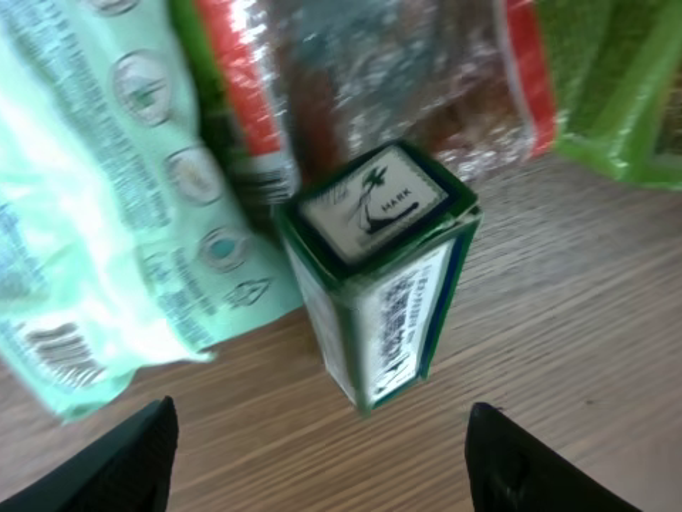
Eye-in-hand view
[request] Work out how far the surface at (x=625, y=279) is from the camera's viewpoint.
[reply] Around 217 millimeters.
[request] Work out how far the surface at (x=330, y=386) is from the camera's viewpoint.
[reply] Around 183 millimeters.
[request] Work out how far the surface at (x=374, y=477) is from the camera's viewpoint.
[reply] Around 218 millimeters.
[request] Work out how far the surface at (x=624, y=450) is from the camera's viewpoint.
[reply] Around 289 millimeters.
